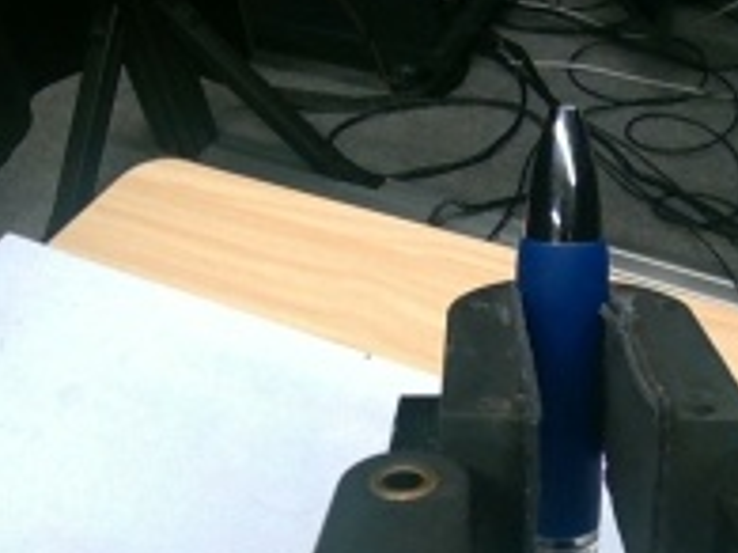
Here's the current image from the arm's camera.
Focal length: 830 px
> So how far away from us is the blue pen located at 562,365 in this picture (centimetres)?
Approximately 10 cm.
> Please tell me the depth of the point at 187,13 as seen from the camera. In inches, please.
Approximately 53 in.
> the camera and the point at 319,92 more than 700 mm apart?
Yes.
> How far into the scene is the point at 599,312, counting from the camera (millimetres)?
Approximately 97 mm.
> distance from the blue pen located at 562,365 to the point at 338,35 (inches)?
Approximately 60 in.
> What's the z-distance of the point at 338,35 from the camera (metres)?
Approximately 1.56 m.
